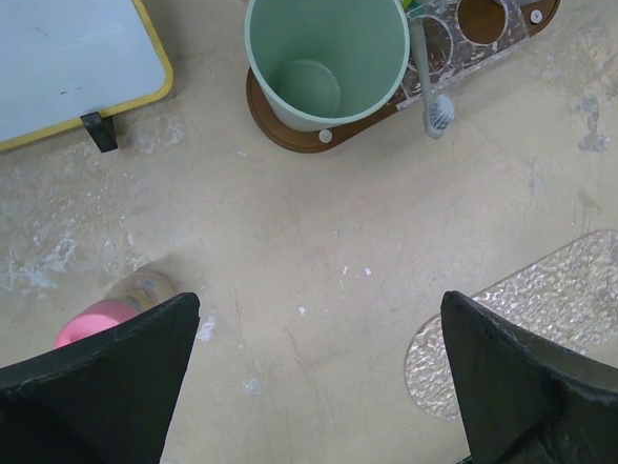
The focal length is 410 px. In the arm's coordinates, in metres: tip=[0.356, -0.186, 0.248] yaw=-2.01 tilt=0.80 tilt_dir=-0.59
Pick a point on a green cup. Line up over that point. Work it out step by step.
Green cup: pixel (326, 37)
Going straight down, the gripper lands at: (289, 249)
Gap right in the image ≈ 0.021 m
Gap up in the image ≈ 0.157 m
Image right, in the arm's axes = (cos(yaw), sin(yaw)) = (cos(-2.01), sin(-2.01)) = (-0.425, -0.905)
Image up, in the arm's axes = (-sin(yaw), cos(yaw)) = (0.905, -0.425)
Move = gap right × image right + gap up × image up = 0.021 × (-0.425, -0.905) + 0.157 × (0.905, -0.425) = (0.133, -0.086) m
Target = tip + move = (0.356, -0.186) + (0.133, -0.086) = (0.489, -0.272) m
Distance to move = √(0.133² + (-0.086)²) = 0.158 m
Lined up already (within 0.02 m)? 0.158 ≥ 0.02, so no
